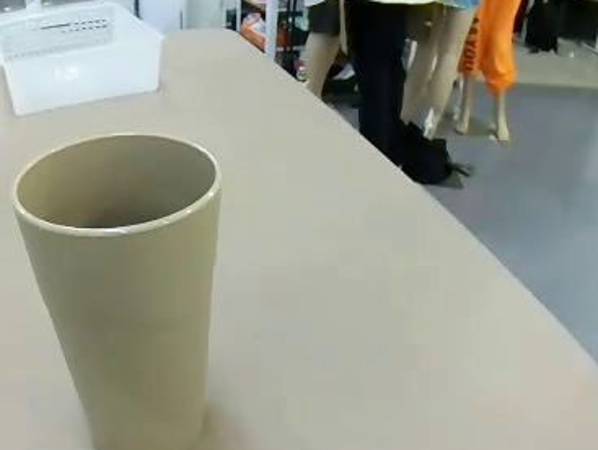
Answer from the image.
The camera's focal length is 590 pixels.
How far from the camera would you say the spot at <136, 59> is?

roughly 72 centimetres

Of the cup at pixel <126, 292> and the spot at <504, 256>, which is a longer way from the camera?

the spot at <504, 256>

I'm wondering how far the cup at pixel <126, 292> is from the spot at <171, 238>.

roughly 3 centimetres

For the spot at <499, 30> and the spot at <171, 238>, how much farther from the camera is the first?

roughly 242 centimetres

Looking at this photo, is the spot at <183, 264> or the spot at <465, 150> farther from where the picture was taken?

the spot at <465, 150>

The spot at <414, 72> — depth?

roughly 239 centimetres

